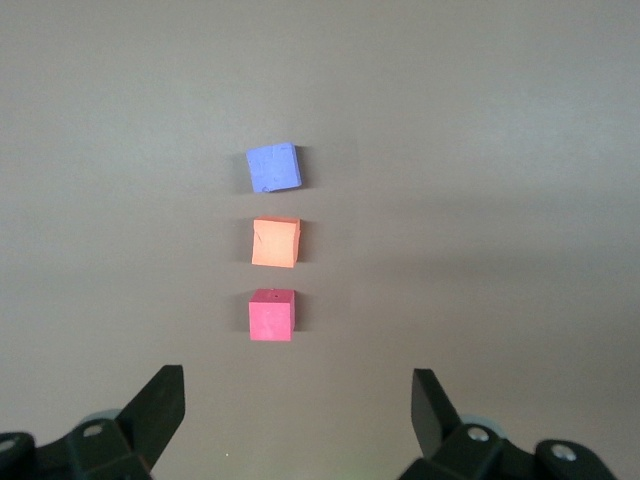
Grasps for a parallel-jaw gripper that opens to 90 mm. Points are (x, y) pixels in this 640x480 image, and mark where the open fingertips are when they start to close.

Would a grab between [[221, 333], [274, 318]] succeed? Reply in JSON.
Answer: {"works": false, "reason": "finger_hits_object"}

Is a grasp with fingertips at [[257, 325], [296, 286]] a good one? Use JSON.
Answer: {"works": false, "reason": "finger_hits_object"}

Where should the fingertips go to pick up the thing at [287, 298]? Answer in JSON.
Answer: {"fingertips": [[247, 313], [299, 313]]}

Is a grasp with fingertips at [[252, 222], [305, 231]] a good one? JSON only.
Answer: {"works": true}

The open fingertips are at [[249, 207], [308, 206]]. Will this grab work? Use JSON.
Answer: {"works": false, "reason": "misses"}

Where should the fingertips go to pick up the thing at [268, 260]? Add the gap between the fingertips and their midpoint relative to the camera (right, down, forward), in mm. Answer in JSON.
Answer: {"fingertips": [[250, 237], [304, 243]], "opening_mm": 80, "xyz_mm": [-67, -6, 571]}

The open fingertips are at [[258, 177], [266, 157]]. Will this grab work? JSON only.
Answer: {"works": false, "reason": "too_narrow"}

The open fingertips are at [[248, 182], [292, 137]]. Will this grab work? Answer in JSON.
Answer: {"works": true}

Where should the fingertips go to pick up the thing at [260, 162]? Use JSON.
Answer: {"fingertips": [[247, 172], [306, 163]]}

